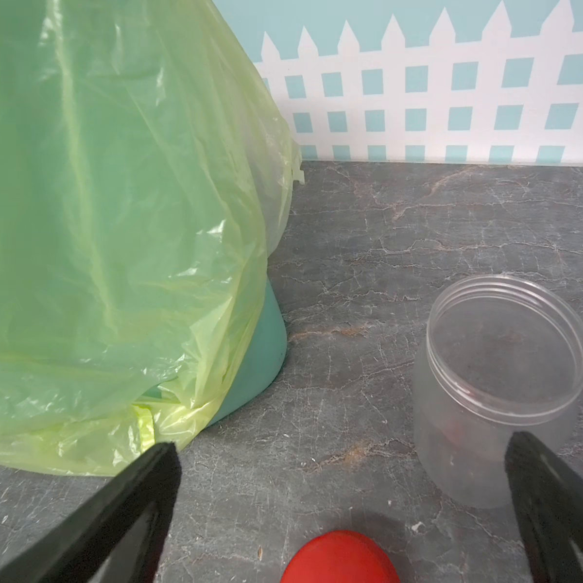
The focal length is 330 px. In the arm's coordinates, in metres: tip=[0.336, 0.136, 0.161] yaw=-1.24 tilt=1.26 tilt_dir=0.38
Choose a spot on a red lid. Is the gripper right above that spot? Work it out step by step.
Red lid: at (340, 557)
Where the gripper would land: (373, 549)
Gap right in the image ≈ -0.018 m
Gap up in the image ≈ -0.003 m
Image right, in the arm's axes = (cos(yaw), sin(yaw)) = (cos(-1.24), sin(-1.24)) = (0.325, -0.946)
Image up, in the arm's axes = (-sin(yaw), cos(yaw)) = (0.946, 0.325)
Move = gap right * image right + gap up * image up = -0.018 * (0.325, -0.946) + (-0.003) * (0.946, 0.325) = (-0.009, 0.016) m
Target = tip + move = (0.336, 0.136) + (-0.009, 0.016) = (0.327, 0.152) m
Length of the move = sqrt((-0.009)^2 + 0.016^2) = 0.018 m
Lined up (within 0.02 m)? 0.018 < 0.02, so yes
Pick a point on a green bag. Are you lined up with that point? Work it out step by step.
Green bag: at (88, 154)
Where the gripper would land: (373, 549)
Gap right in the image ≈ -0.076 m
Gap up in the image ≈ 0.076 m
Image right, in the arm's axes = (cos(yaw), sin(yaw)) = (cos(-1.24), sin(-1.24)) = (0.325, -0.946)
Image up, in the arm's axes = (-sin(yaw), cos(yaw)) = (0.946, 0.325)
Move = gap right * image right + gap up * image up = -0.076 * (0.325, -0.946) + 0.076 * (0.946, 0.325) = (0.047, 0.097) m
Target = tip + move = (0.336, 0.136) + (0.047, 0.097) = (0.383, 0.233) m
Length of the move = sqrt(0.047^2 + 0.097^2) = 0.108 m
Lined up (within 0.02 m)? 0.108 >= 0.02, so no
